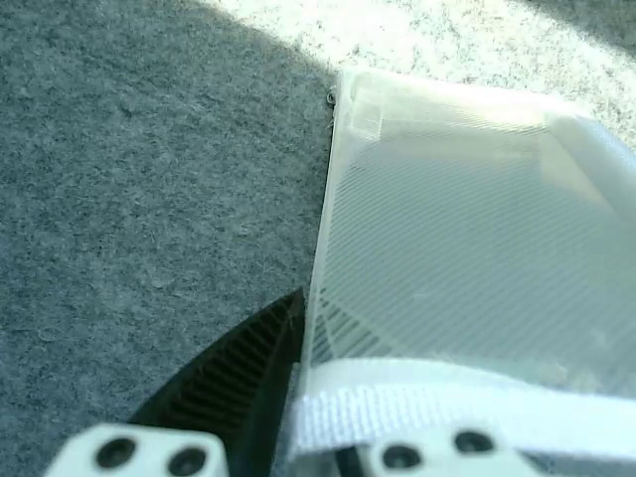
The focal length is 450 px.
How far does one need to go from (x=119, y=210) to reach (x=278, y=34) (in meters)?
0.131

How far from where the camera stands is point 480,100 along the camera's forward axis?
257mm

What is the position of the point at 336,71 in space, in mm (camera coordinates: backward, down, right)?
(-255, -94, 10)

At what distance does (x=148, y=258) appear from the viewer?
251 millimetres

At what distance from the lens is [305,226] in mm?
259

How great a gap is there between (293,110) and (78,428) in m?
0.219

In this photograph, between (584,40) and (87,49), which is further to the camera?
(584,40)

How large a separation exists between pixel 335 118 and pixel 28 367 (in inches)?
8.68

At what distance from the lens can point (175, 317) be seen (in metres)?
0.256

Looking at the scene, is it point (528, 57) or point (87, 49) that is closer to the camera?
point (87, 49)

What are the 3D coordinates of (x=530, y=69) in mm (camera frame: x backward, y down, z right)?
(-267, -99, 125)

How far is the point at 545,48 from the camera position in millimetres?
267

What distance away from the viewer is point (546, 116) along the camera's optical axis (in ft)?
0.865

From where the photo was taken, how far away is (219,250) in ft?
0.837

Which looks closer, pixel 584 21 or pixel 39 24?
pixel 39 24

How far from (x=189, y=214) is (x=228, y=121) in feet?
0.184

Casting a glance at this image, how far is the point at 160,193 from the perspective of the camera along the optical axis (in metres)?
0.249

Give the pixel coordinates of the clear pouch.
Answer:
(467,249)
